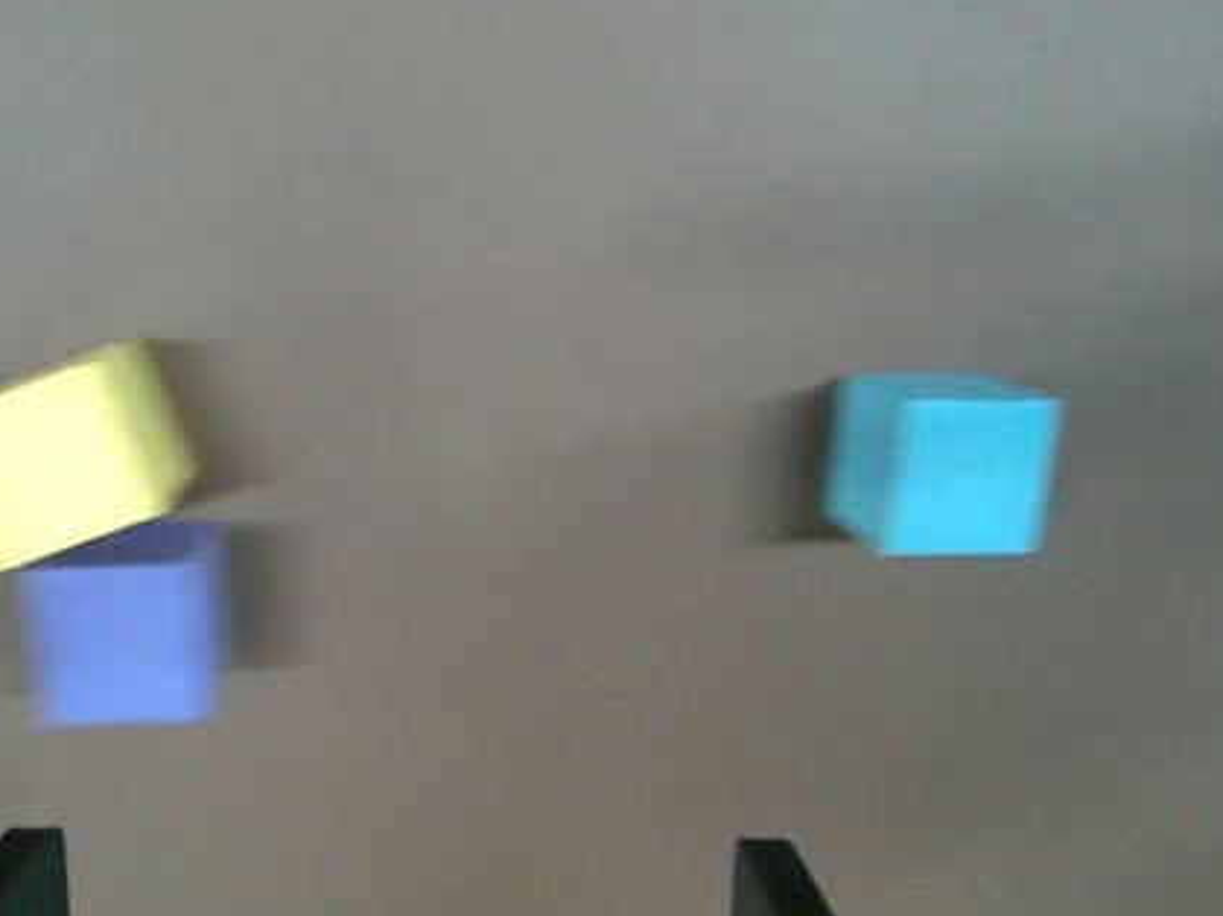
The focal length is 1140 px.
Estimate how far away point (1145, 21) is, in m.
0.442
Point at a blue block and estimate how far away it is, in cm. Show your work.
Location: (941, 468)
Endpoints: (830, 465), (1052, 465)
Size in the image = 1052 - 830 = 222 px
Physical size ~ 8.4 cm
Depth = focal length * physical size / size in the image = 1140 * 8.4 / 222 = 43.1 cm
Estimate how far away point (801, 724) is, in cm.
50.7
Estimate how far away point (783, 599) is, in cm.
49.1
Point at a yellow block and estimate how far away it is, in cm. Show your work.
Location: (65, 456)
Endpoints: (26, 379), (87, 540)
Size in the image = sqrt((87 - 26)**2 + (540 - 379)**2) = 172 px
Physical size ~ 6.0 cm
Depth = focal length * physical size / size in the image = 1140 * 6.0 / 172 = 39.8 cm
